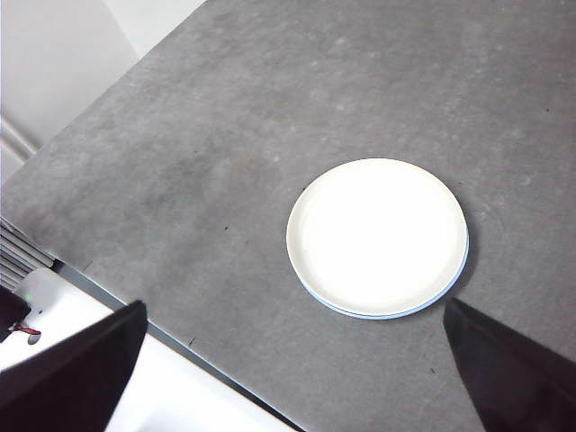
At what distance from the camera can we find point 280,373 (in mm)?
432

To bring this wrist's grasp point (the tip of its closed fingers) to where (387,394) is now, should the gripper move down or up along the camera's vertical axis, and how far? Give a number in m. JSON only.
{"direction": "down", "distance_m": 0.145}

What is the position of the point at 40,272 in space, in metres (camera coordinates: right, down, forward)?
(-0.370, 0.084, 0.591)

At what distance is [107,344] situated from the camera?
0.10 meters

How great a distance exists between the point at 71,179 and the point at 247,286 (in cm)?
41.1

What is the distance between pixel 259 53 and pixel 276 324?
1.776 ft

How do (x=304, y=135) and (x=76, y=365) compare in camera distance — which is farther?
(x=304, y=135)

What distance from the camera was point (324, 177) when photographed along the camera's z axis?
542mm

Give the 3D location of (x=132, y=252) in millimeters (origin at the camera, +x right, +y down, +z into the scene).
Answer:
(-230, 53, 576)

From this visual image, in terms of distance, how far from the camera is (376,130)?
595 millimetres

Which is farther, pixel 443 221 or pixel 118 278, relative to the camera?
pixel 118 278

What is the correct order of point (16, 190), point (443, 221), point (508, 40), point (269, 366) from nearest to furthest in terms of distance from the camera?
point (269, 366) → point (443, 221) → point (508, 40) → point (16, 190)

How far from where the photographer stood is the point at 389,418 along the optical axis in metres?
0.38

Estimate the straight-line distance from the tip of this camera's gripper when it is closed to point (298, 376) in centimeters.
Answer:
33.4

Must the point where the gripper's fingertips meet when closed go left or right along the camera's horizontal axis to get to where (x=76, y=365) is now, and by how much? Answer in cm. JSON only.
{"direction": "left", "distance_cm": 4.9}

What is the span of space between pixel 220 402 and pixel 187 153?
1.292 ft

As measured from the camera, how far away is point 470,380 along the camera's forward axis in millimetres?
107

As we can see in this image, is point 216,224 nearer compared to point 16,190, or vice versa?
point 216,224

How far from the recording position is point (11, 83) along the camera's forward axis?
120.9cm

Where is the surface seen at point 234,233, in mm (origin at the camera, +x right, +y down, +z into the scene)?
(-83, 26, 550)

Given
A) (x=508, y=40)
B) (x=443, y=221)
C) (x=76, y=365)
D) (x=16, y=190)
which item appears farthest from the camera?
(x=16, y=190)

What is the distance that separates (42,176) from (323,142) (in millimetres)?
507

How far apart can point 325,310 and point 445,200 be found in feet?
0.62

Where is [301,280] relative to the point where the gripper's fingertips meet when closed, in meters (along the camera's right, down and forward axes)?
(0.007, 0.045, 0.337)

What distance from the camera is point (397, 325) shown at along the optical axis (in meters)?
0.43

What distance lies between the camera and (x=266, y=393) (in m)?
0.42

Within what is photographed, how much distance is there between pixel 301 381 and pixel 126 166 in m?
0.47
